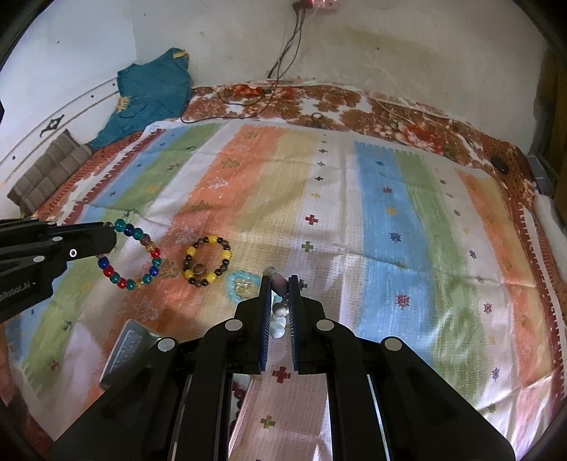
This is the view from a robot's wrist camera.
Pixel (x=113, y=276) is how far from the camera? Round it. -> 12 centimeters
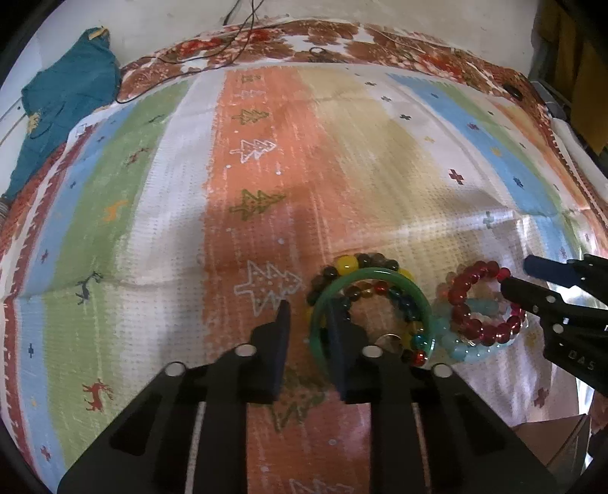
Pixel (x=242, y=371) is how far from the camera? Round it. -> 7 centimeters
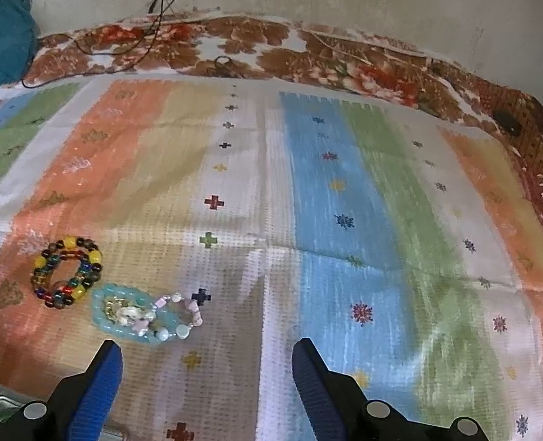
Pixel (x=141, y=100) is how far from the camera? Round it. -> 49 centimeters
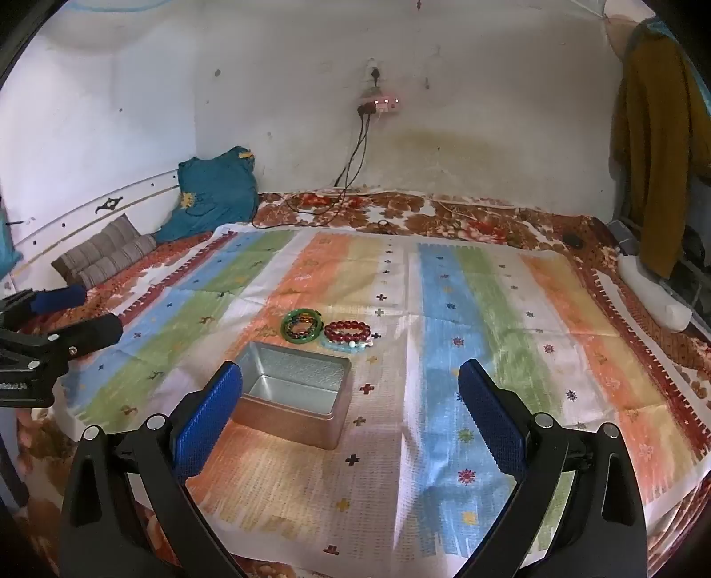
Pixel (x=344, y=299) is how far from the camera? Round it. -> 54 centimeters
